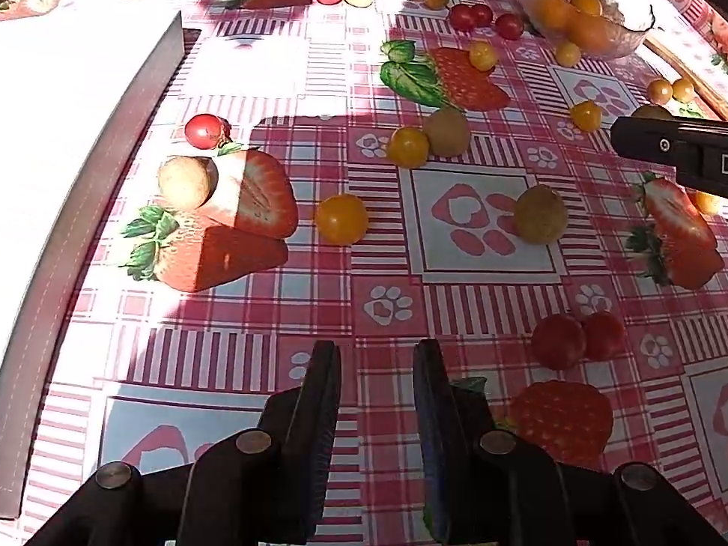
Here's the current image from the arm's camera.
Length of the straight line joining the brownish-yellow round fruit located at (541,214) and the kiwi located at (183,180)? 0.158 m.
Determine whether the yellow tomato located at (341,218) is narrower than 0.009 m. Nope.
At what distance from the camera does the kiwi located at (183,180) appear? 0.186 m.
